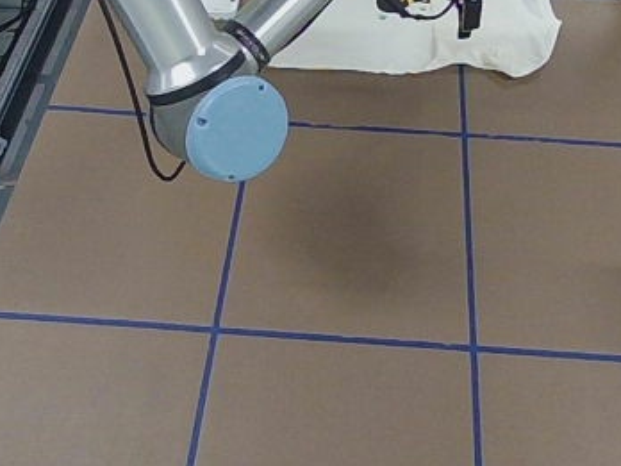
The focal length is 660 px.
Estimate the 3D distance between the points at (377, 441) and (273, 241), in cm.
35.1
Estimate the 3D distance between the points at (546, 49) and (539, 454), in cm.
77.5
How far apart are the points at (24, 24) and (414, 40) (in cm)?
168.4
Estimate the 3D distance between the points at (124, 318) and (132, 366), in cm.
8.0
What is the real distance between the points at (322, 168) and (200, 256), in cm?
26.2
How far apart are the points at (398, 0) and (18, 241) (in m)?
0.879
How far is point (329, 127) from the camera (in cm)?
124.3
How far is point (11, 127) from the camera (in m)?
2.263
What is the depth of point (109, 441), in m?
0.925
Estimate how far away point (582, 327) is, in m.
1.025
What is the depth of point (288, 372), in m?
0.983
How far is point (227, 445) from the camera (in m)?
0.926
